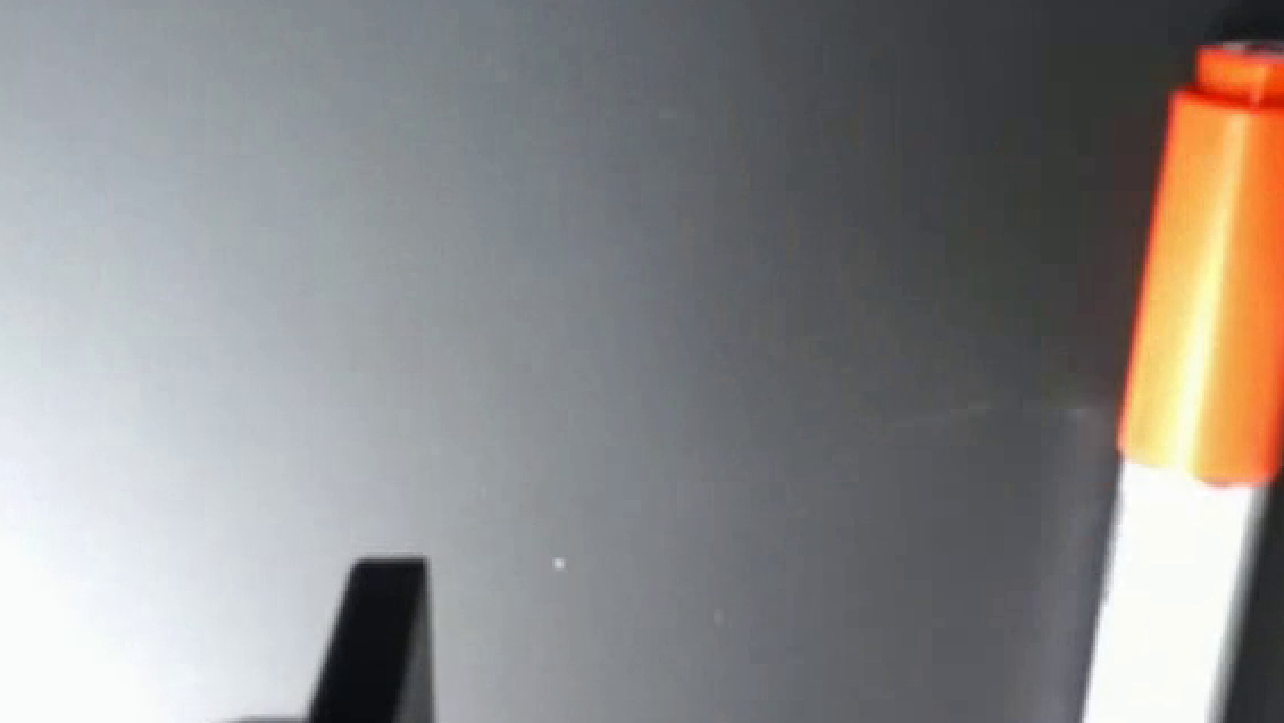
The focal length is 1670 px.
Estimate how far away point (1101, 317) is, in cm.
20.9
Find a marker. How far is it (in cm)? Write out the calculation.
Position in the image: (1191, 521)
Endpoints: (1112, 506), (1260, 532)
Apparent size = √((1260 - 1112)² + (532 - 506)²) = 150 px
Actual size ≈ 1.7 cm
Distance = focal length · actual size / apparent size = 1670 · 1.7 / 150 = 18.9 cm
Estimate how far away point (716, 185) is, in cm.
20.3
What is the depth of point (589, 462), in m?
0.22
